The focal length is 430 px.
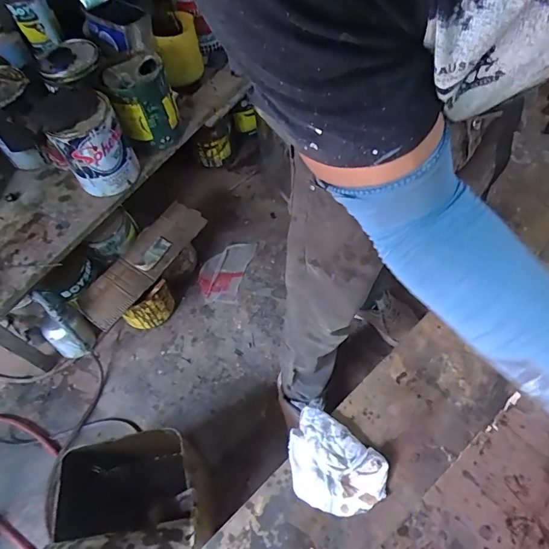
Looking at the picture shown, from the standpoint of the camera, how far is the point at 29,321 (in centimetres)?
140.2

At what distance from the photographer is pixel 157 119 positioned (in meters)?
1.13

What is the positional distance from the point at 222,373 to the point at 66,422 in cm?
45.3

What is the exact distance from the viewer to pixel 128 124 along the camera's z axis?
108.9cm

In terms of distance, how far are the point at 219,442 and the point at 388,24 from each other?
3.531 feet

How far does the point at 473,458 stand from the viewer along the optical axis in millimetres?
669

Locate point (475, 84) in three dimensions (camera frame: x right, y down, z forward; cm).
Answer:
(12.5, -11.8, 26.5)

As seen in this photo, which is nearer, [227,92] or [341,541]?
[341,541]

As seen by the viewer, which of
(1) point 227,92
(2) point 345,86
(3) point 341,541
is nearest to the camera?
(2) point 345,86

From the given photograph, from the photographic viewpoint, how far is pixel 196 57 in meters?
1.37

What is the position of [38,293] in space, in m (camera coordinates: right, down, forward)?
(-0.593, 0.048, 1.075)

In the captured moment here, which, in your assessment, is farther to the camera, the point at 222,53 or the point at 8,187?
the point at 222,53

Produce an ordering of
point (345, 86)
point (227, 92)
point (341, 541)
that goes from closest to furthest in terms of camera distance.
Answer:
point (345, 86)
point (341, 541)
point (227, 92)

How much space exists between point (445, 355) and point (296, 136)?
1.996 feet

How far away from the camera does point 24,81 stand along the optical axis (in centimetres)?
110.3

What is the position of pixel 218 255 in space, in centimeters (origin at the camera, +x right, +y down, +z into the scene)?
(-18.8, -6.3, 142.0)

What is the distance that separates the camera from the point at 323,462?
0.67 meters

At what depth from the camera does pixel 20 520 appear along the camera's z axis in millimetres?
1062

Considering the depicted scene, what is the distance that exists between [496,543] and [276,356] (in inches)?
27.88

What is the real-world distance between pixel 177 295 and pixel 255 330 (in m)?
0.27

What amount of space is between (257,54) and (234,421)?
105.3cm

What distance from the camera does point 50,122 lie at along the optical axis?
972mm

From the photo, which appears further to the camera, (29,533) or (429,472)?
(29,533)
